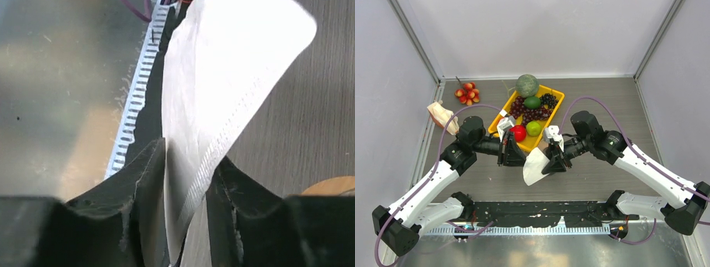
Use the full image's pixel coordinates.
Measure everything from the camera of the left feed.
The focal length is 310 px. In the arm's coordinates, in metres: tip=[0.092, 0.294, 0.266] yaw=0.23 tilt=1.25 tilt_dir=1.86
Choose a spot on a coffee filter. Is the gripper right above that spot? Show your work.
Coffee filter: at (231, 74)
Where the gripper would land: (183, 149)
Offset right in the image ≈ 0.026 m
Offset up in the image ≈ 0.016 m
Image right, in the arm's axes = (cos(yaw), sin(yaw)) = (cos(0.23), sin(0.23)) = (0.974, 0.228)
Image up, in the arm's axes = (-sin(yaw), cos(yaw)) = (-0.228, 0.974)
Move = offset right * image right + offset up * image up = 0.026 * (0.974, 0.228) + 0.016 * (-0.228, 0.974) = (0.022, 0.022) m
New position = tip + move = (0.092, 0.294) + (0.022, 0.022) = (0.114, 0.316) m
Length of the move = sqrt(0.022^2 + 0.022^2) = 0.031 m
Lined up (within 0.02 m)? 0.031 >= 0.02, so no
